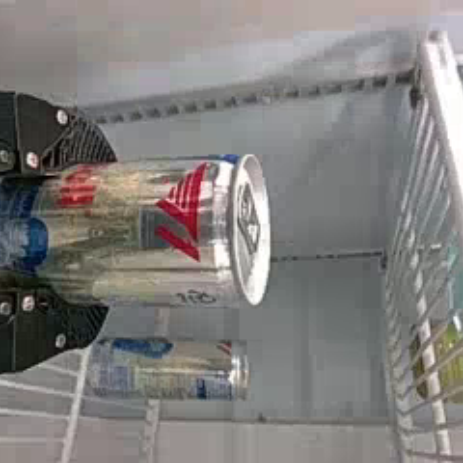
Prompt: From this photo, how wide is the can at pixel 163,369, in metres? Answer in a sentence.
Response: Edge to edge, the can at pixel 163,369 spans 0.047 metres.

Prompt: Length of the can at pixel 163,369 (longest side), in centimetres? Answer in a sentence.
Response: The actual length of the can at pixel 163,369 is close to 13.5 centimetres.

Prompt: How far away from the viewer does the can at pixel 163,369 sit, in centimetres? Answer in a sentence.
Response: In camera coordinates, the can at pixel 163,369 has a depth of 35.0 centimetres.

